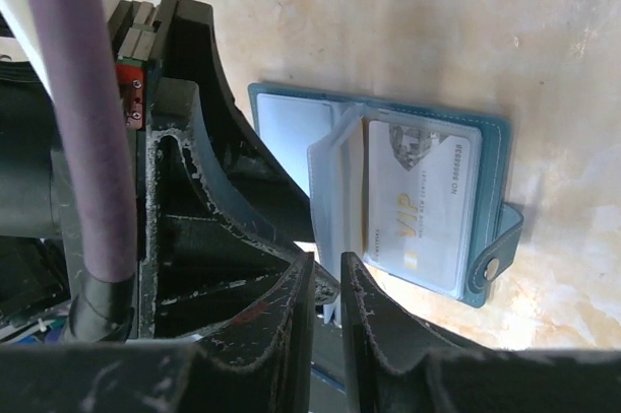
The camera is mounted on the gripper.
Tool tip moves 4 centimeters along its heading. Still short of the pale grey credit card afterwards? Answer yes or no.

Yes.

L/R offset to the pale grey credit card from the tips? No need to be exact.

Right by 5 centimeters.

